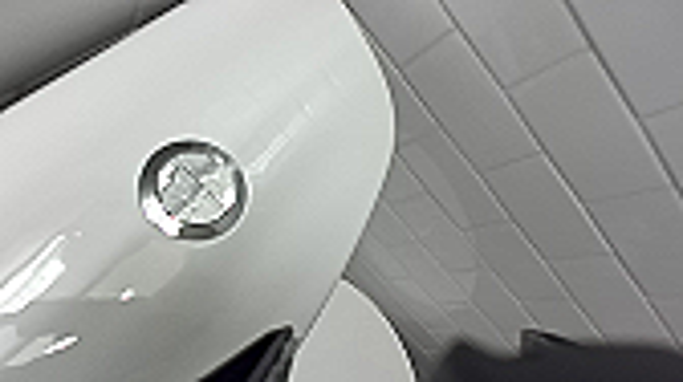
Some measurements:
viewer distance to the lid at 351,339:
700 mm
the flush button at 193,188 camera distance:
205 mm
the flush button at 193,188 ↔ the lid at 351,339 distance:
575 mm
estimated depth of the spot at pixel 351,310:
714 mm
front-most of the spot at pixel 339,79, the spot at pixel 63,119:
the spot at pixel 63,119
